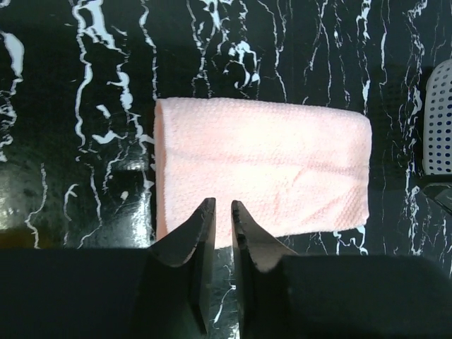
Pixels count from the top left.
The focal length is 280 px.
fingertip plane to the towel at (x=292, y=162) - 109 mm
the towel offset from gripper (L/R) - 68 mm right
